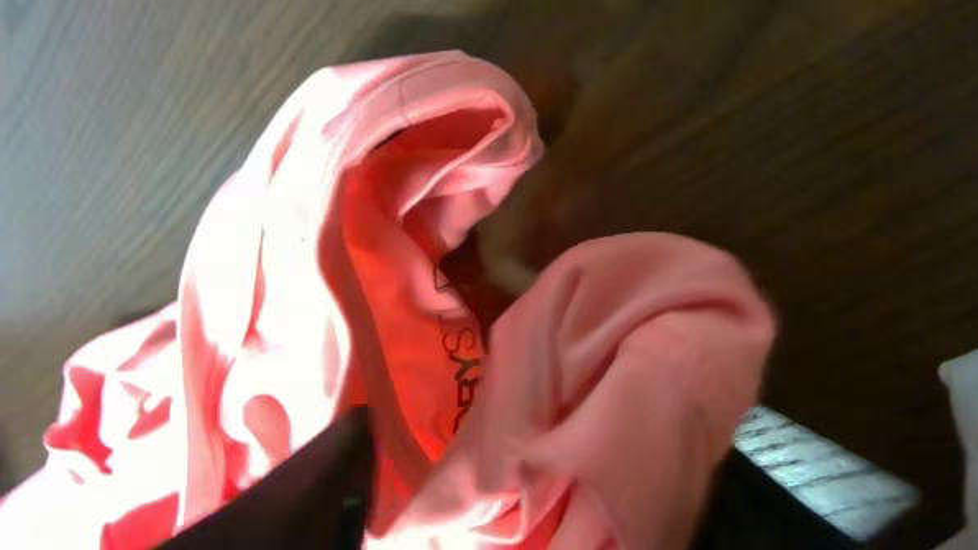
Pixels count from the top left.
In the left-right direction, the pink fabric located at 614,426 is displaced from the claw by 14 millimeters to the right.
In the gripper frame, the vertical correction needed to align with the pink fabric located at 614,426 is 18 millimeters up.
